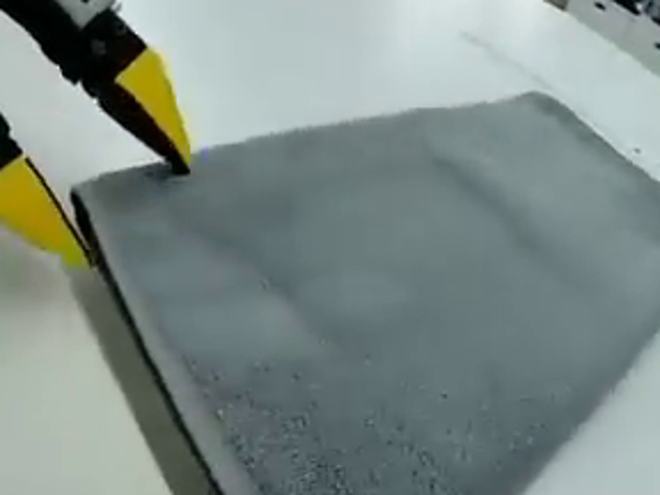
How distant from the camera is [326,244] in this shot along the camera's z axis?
184 mm

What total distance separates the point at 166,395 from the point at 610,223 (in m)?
0.261

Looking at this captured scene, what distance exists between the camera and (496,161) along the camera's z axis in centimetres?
26.9

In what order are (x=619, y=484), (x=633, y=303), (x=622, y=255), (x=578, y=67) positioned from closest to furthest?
(x=619, y=484)
(x=633, y=303)
(x=622, y=255)
(x=578, y=67)

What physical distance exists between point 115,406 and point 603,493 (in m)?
0.184

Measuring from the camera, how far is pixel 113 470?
11.9cm

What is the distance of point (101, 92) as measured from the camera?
6.38 inches

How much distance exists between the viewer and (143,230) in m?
0.169

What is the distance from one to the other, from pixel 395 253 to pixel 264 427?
8.9 centimetres

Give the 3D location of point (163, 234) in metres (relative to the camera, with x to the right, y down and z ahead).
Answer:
(-0.060, -0.005, 0.169)

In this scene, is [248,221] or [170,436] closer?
[170,436]

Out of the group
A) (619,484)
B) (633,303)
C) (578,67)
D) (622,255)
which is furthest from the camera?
(578,67)

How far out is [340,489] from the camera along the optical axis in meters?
0.121

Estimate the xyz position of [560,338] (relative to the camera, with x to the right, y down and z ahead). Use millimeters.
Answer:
(97, 33, 183)

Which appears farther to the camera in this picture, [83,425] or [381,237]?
[381,237]

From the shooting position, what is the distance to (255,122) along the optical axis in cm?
26.1

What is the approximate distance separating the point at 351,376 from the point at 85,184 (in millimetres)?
129

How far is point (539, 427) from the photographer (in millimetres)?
151

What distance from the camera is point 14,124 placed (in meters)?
0.225

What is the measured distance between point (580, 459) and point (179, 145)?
20.0 centimetres

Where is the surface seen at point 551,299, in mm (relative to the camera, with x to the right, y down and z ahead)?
(98, 19, 198)

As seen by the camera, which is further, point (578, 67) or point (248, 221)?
point (578, 67)

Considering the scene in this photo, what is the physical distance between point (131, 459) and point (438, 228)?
0.151m
